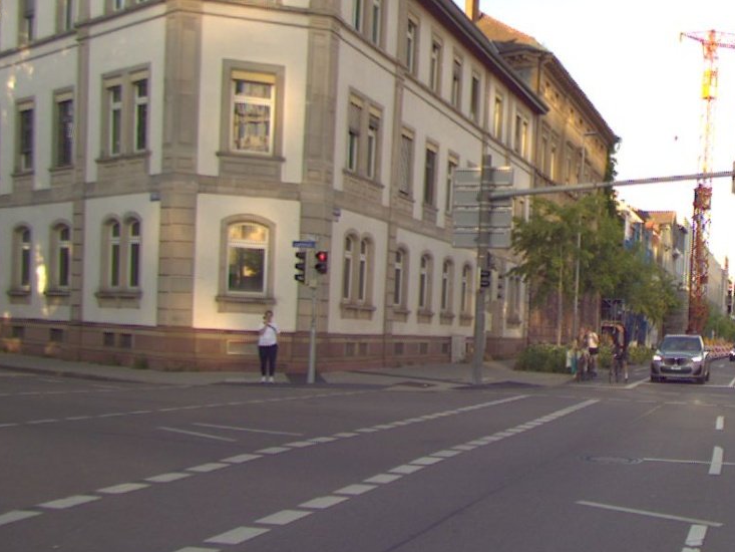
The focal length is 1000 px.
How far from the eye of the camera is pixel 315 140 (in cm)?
2745

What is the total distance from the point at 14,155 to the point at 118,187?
7200 mm

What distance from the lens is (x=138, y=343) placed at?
1097 inches

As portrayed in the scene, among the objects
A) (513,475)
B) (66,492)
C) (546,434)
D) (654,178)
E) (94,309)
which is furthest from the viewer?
(94,309)

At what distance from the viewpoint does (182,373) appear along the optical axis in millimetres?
26083

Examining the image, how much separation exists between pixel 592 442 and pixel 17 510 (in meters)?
7.38

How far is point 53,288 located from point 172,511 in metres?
25.7

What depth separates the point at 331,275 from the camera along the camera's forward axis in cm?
2809

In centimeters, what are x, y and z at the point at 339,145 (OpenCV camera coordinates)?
(-67, -346, 2834)

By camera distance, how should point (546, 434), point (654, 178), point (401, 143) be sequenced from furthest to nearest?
1. point (401, 143)
2. point (654, 178)
3. point (546, 434)

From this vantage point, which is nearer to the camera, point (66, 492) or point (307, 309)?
point (66, 492)

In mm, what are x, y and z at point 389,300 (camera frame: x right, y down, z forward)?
(750, 741, 31696)

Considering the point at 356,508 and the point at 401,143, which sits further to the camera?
the point at 401,143

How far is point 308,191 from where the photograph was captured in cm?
2734

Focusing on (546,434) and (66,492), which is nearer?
(66,492)

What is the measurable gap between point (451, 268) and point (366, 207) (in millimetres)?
8943

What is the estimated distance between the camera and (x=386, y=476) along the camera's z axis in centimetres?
965

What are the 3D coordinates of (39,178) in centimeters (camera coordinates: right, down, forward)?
(-982, -280, 3307)

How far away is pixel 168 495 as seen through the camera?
870 centimetres

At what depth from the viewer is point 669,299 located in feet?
234

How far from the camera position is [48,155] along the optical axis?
32726mm

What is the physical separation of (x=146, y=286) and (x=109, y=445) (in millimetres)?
16548

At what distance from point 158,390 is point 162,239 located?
22.8 feet
